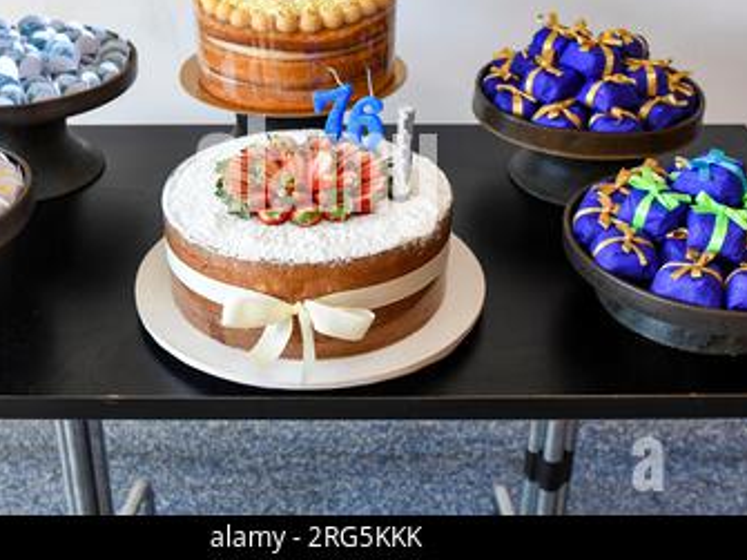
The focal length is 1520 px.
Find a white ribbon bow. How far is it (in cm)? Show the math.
Pixel: (284, 317)
Endpoints: (224, 320), (369, 326)
Span in the image = sqrt((369 - 224)^2 + (326 - 320)^2) = 145 px
Actual span: about 12.4 cm
Distance = focal length * actual span / span in the image = 1520 * 12.4 / 145 = 130.0 cm
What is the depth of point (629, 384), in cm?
132.1
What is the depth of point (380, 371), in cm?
131.6
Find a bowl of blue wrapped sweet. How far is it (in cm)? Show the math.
Pixel: (585, 105)
Endpoints: (473, 110), (703, 99)
Span in the image = sqrt((703 - 473)^2 + (110 - 99)^2) = 230 px
Actual span: about 23.5 cm
Distance = focal length * actual span / span in the image = 1520 * 23.5 / 230 = 155.3 cm
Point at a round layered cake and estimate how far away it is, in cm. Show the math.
Pixel: (304, 246)
Endpoints: (166, 233), (447, 257)
Span in the image = sqrt((447 - 166)^2 + (257 - 233)^2) = 282 px
Actual span: about 24.9 cm
Distance = focal length * actual span / span in the image = 1520 * 24.9 / 282 = 134.2 cm
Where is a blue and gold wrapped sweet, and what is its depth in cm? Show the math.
Pixel: (692, 282)
Endpoints: (656, 277), (723, 288)
Span in the image = sqrt((723 - 656)^2 + (288 - 277)^2) = 68 px
Actual span: about 5.8 cm
Distance = focal length * actual span / span in the image = 1520 * 5.8 / 68 = 129.6 cm
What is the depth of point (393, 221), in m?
1.349
